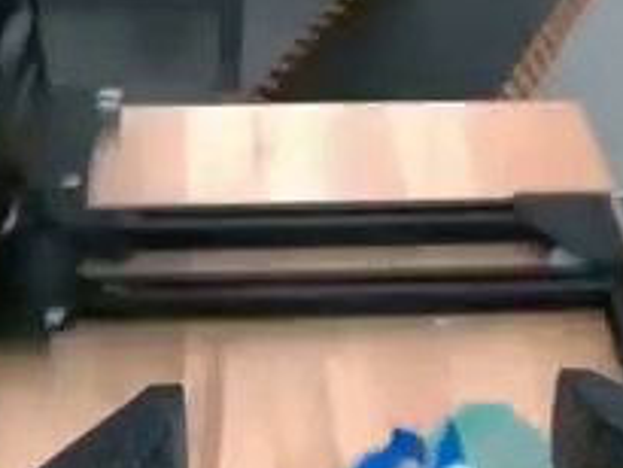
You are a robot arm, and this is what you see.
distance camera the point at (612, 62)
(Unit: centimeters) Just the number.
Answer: 198.7
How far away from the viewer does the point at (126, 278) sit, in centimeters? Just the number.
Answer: 55.3
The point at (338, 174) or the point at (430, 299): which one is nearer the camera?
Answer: point at (430, 299)
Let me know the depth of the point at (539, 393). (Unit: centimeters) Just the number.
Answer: 52.0
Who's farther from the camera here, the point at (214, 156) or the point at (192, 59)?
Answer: point at (192, 59)
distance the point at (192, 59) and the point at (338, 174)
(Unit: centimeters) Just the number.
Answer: 130.5
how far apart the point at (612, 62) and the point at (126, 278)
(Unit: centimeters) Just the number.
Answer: 163.6
